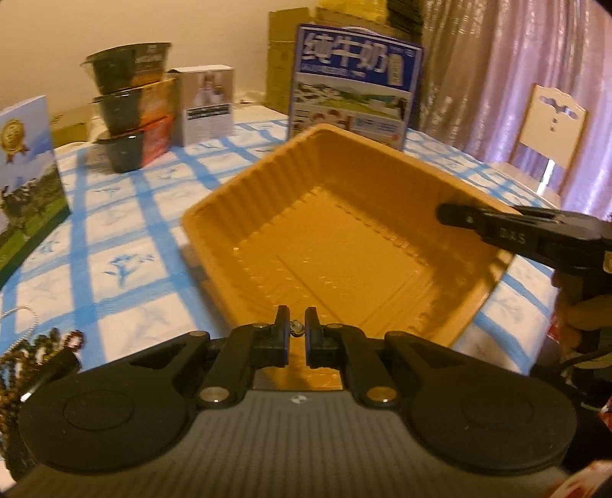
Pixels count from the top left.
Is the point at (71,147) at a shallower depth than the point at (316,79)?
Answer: No.
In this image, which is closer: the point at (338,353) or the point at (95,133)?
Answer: The point at (338,353).
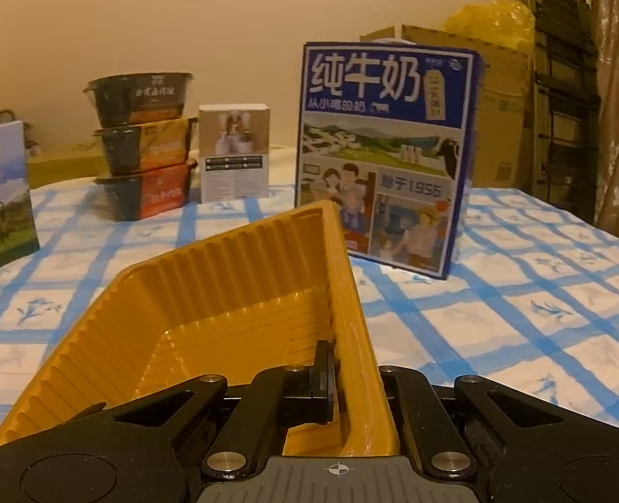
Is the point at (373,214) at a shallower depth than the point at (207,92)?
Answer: Yes.
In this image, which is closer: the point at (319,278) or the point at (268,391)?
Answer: The point at (268,391).
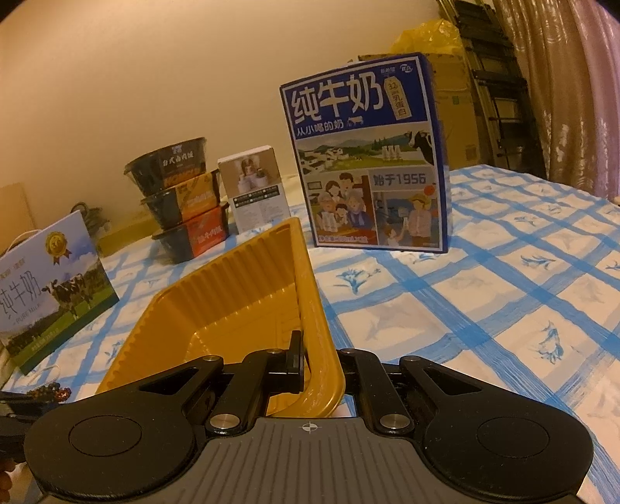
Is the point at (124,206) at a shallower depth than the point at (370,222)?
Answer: No.
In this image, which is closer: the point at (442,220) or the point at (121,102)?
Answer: The point at (442,220).
